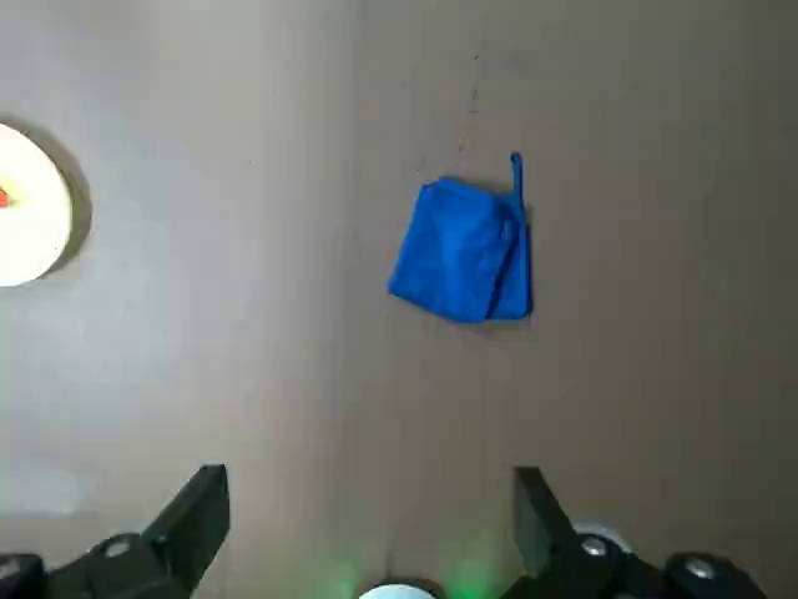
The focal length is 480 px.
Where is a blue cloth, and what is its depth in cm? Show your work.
Location: (461, 268)
Endpoints: (452, 180), (463, 321)
Apparent size = √((463 - 452)² + (321 - 180)²) = 141 px
Actual size ≈ 16.0 cm
Distance = focal length · actual size / apparent size = 480 · 16.0 / 141 = 54.5 cm
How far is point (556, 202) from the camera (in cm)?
55.7
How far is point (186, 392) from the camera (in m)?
0.604
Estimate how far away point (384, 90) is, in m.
0.530
